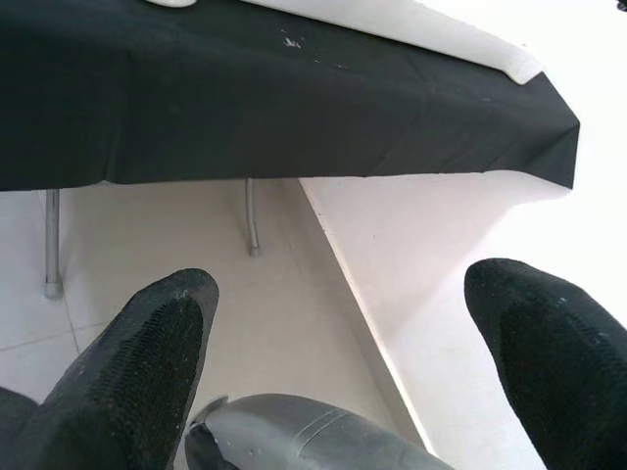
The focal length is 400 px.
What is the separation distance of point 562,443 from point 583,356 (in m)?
0.02

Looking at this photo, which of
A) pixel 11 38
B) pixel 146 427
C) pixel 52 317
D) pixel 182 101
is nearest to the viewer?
pixel 146 427

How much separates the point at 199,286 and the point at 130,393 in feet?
0.11

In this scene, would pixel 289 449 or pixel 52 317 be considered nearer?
pixel 289 449

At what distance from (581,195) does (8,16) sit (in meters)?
0.80

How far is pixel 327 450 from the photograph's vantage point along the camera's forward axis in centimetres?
27.8

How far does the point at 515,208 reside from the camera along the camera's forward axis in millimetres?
775

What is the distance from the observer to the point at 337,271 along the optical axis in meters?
1.11

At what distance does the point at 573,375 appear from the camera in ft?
0.22

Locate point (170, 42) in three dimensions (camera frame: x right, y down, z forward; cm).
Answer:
(-7.8, -10.5, 21.1)

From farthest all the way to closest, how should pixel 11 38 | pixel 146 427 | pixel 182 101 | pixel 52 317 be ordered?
pixel 52 317 → pixel 182 101 → pixel 11 38 → pixel 146 427

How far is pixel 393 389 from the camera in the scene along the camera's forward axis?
1.05m

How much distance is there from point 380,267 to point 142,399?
3.259ft

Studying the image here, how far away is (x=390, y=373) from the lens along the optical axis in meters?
1.05

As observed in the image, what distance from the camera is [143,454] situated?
2.38 inches

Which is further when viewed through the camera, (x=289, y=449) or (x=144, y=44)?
(x=289, y=449)

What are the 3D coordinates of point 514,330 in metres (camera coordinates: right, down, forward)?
(0.040, 0.019, 0.080)

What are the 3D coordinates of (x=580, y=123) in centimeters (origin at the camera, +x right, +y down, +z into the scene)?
(40.8, -17.8, 61.0)

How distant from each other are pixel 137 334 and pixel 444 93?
363 millimetres

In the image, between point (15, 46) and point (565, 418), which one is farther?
point (15, 46)

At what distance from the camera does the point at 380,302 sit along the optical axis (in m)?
1.05

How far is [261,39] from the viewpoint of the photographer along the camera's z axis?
0.24 meters
